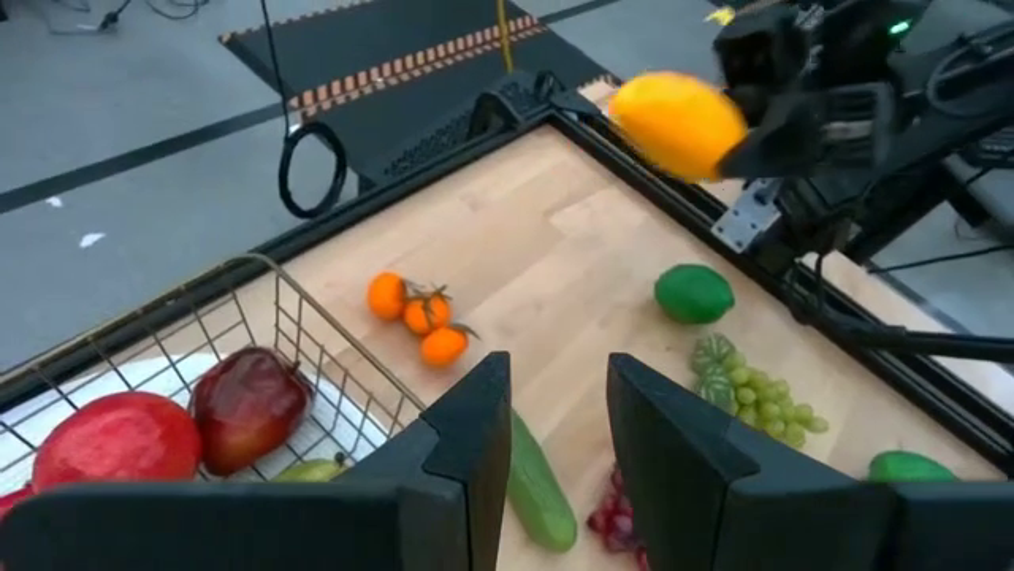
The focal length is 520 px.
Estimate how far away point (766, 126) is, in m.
0.354
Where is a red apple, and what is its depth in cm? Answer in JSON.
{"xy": [251, 397], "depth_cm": 35.4}
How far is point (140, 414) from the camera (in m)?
0.307
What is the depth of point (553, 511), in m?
0.401
